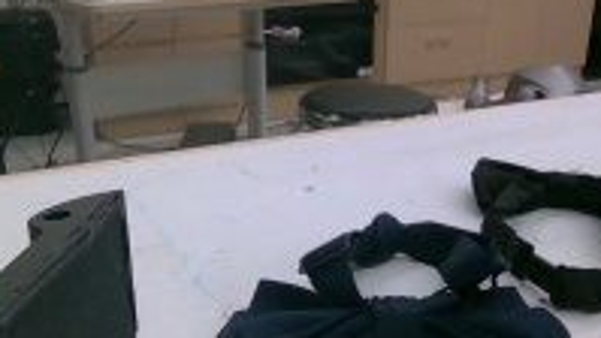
(1) Which is nearer in depth, the surface at (554,22) or the surface at (188,113)?
Solution: the surface at (188,113)
(2) What's the as-the-crow-flies distance from the surface at (360,67) to the surface at (382,22) in m? A rough figure will do.
Solution: ~0.2 m
(3) Find the depth of the surface at (382,22). Report lengths in m. A rough figure will do.
Solution: ~3.0 m
(4) Tell me whether the surface at (478,116) is closer to the camera than the surface at (270,43). Reply YES or NO.
Solution: YES
(5) The surface at (345,161) and the surface at (360,67): how much farther off is the second one in m? A rough figure will do.
Solution: ~2.7 m
(6) So how far is the surface at (554,22) from the surface at (345,161) in m? A rough figure will do.
Solution: ~3.3 m
(7) Measure how far the surface at (188,113) and the surface at (270,43) are from each other. Report lengths in m. A rough figure will do.
Solution: ~0.5 m
